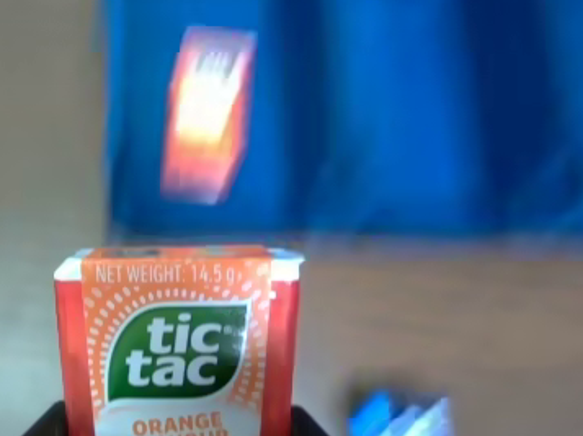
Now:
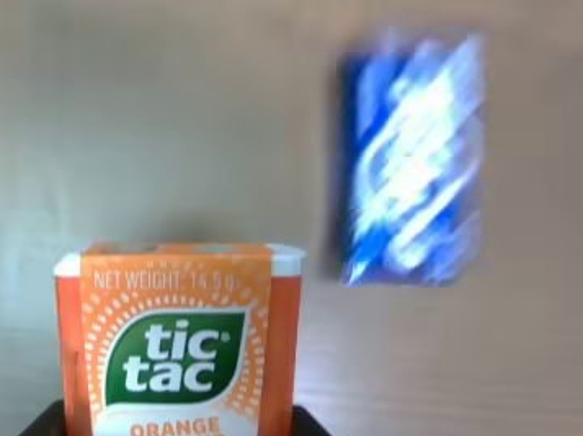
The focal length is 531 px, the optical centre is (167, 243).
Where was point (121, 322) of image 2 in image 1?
moved
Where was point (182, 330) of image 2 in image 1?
moved
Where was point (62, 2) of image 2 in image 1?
hidden
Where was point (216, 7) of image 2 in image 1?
hidden
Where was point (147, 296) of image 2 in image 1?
moved
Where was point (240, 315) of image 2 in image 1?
moved
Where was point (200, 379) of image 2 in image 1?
moved
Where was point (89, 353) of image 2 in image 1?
moved
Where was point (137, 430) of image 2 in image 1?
moved
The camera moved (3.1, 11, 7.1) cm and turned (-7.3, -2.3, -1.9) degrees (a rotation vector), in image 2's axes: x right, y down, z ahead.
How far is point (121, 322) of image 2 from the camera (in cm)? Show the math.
Same point in image 1: it moved, so can't triangulate
Depth by eye ≈ 7.5 cm
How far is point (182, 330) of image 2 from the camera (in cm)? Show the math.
Same point in image 1: it moved, so can't triangulate
Depth by eye ≈ 7.5 cm
